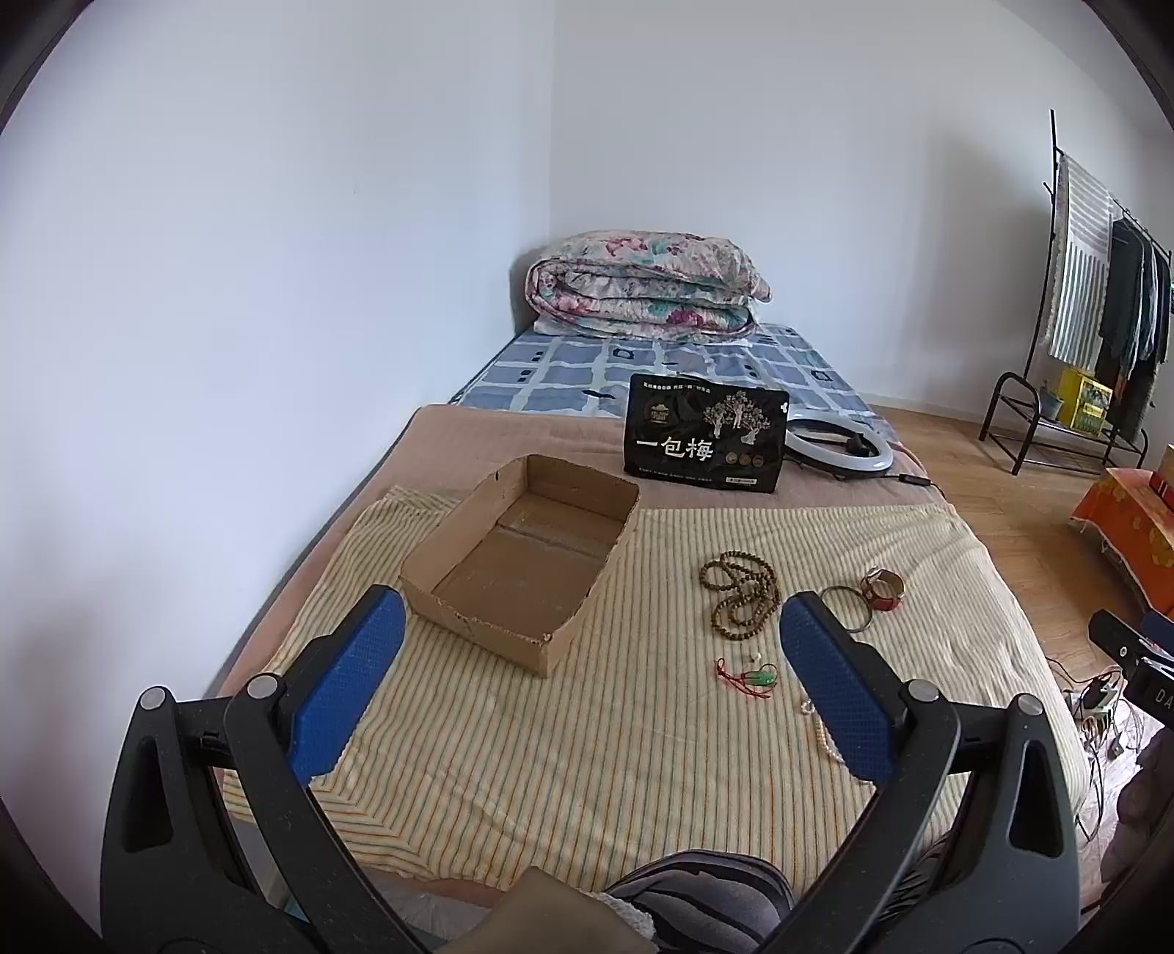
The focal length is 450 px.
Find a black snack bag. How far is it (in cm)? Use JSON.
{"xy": [698, 432], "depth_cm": 63.9}
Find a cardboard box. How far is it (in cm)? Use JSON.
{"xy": [511, 568], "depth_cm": 49.1}
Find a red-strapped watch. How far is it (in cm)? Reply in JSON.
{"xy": [882, 588], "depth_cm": 45.0}
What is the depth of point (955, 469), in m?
1.35
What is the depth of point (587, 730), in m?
0.34
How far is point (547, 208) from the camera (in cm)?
158.4
